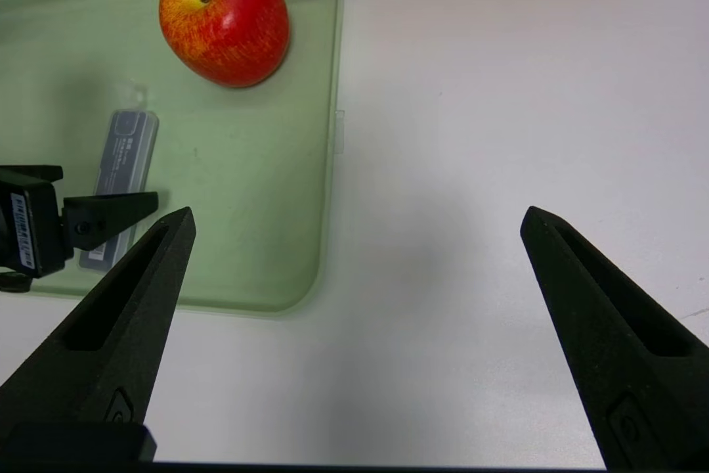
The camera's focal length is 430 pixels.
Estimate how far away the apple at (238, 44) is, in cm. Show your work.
Actual size ≈ 7.6 cm
Edges: (168, 44), (288, 44)
Size in the image = 288 - 168 = 120 px
Distance from the camera = focal length × actual size / size in the image = 430 × 7.6 / 120 = 27.2 cm
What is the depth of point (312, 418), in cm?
26.0
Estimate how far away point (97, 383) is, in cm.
6.6
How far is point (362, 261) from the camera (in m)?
0.268
